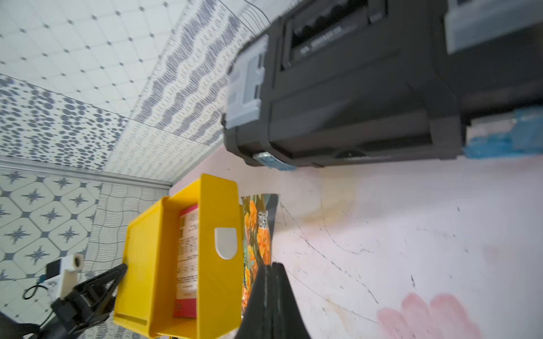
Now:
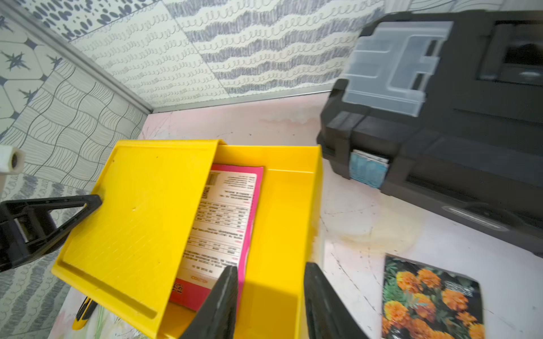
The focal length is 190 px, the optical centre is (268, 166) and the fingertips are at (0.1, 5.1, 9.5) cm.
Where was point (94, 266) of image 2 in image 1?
[129, 309]
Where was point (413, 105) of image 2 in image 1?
[255, 111]
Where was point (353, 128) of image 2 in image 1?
[237, 144]
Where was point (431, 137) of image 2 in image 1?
[265, 128]
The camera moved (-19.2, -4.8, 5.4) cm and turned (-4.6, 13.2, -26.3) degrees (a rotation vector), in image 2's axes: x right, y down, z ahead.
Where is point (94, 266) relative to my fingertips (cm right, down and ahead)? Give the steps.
In image 1: (129, 309)
Lens distortion: small
Corrected for the turn = (129, 309) rotated by (4.6, -13.2, 26.3) degrees = (-6, 220)
Disparity in x = -6 - 94 = -100 px
Pixels from centre = -6 - 268 = -274 px
Depth = (focal length * move right - pixels from centre * move ahead) / disparity = (190 * (-19.2) - (-274) * 5.4) / (-100) = (-3648 - (-1479.6)) / (-100) = -2168.4 / (-100) = 21.7 cm
Right of the camera ≈ -19.9 cm
Down from the camera ≈ 10.7 cm
Offset = (right, down, depth) - fingertips = (-19.9, 10.7, 21.7) - (0.1, 5.1, 9.5) = (-20.0, 5.6, 12.2) cm
Between the fingers? no
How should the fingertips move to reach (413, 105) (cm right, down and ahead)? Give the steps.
In image 1: (255, 111)
Lens distortion: small
Corrected for the turn = (255, 111) rotated by (4.6, -13.2, 26.3) degrees = (241, 82)
Disparity in x = 241 - 413 = -172 px
Pixels from centre = 241 - 268 = -27 px
Depth = (focal length * move right - pixels from centre * move ahead) / disparity = (190 * (-19.2) - (-27) * 5.4) / (-172) = (-3648 - (-145.8)) / (-172) = -3502.2 / (-172) = 20.4 cm
Right of the camera ≈ 15.6 cm
Down from the camera ≈ -6.0 cm
Offset = (right, down, depth) - fingertips = (15.6, -6.0, 20.4) - (0.1, 5.1, 9.5) = (15.5, -11.1, 10.9) cm
Between the fingers? no
